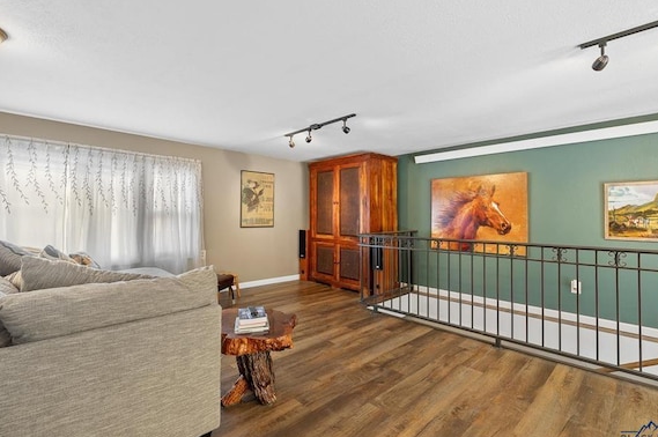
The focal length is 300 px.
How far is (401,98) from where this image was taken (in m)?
2.74

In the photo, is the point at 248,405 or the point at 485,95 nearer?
the point at 248,405

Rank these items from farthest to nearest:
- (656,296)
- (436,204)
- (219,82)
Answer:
(436,204) > (656,296) > (219,82)

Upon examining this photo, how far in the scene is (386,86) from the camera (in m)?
2.48

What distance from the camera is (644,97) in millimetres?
2583

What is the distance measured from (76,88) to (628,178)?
5.46 m

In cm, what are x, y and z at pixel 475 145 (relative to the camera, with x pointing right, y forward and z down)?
(217, 431, -108)

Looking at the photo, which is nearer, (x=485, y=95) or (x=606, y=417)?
(x=606, y=417)

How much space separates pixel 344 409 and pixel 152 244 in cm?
353

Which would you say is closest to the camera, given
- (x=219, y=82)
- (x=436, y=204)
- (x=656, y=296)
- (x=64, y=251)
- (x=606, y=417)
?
(x=606, y=417)

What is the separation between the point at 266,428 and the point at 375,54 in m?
2.41

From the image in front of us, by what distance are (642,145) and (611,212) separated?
2.46 ft

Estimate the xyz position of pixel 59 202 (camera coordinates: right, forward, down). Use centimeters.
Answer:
(-307, 358, -18)

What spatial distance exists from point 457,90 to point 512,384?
2352 millimetres

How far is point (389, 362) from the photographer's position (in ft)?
7.98

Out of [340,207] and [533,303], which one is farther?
[340,207]

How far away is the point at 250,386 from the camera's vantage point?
199 cm

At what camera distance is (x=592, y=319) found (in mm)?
3389

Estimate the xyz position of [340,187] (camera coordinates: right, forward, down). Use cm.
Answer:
(22, 518, -53)

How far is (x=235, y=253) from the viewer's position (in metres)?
5.04

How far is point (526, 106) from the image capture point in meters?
2.88

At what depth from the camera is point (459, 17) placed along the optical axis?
1.61 metres

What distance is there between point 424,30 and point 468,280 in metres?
3.68
